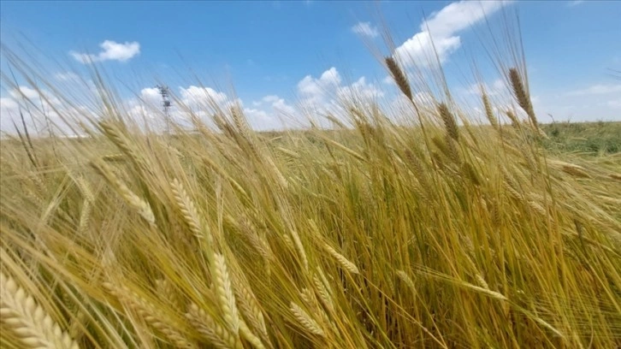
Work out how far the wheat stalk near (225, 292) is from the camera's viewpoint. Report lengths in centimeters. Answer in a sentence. Seen from the camera, the wheat stalk near (225, 292) lies at a depth of 38.8 cm.
